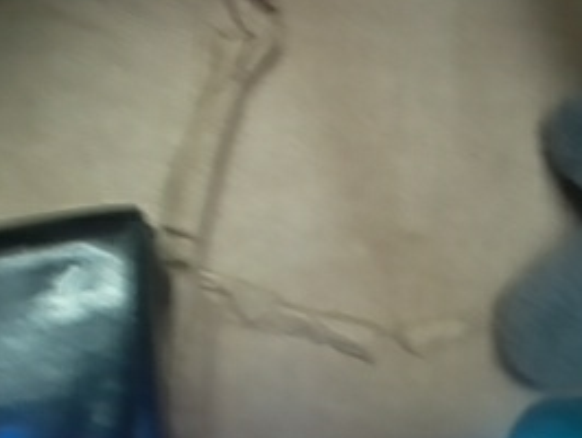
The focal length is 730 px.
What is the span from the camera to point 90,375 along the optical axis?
0.074m

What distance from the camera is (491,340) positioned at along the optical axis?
10.9cm

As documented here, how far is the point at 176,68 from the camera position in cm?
10.2

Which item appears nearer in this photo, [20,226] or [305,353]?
[20,226]

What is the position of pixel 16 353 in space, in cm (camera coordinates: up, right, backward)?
(-1.4, -2.8, -7.2)

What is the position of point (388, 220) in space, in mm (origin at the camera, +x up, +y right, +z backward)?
(0, 14, -107)

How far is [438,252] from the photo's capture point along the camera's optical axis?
0.109 meters

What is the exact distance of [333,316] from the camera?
103mm

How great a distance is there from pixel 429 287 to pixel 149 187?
4.3cm

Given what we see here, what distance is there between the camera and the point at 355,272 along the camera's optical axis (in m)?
0.105

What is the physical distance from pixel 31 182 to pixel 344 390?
0.052 metres

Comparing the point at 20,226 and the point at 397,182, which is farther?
the point at 397,182

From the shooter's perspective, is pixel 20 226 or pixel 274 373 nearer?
pixel 20 226

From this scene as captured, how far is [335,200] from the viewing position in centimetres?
10.6

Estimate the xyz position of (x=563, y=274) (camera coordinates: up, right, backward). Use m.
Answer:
(-0.007, 0.036, -0.099)

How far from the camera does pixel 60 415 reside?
7.3cm

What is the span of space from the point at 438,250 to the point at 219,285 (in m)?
0.033

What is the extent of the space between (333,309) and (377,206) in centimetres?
1.6

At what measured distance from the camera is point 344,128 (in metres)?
0.108

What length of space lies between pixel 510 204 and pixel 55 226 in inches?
2.71

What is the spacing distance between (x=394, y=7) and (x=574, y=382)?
59 millimetres
